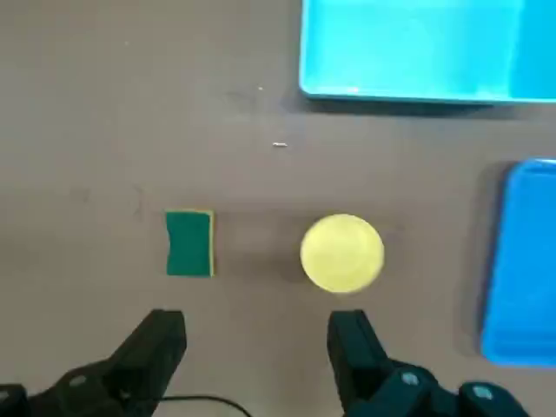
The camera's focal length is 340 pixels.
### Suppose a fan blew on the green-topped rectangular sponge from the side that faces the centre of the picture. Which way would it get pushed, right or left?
left

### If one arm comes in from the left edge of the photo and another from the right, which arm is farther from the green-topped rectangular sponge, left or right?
right

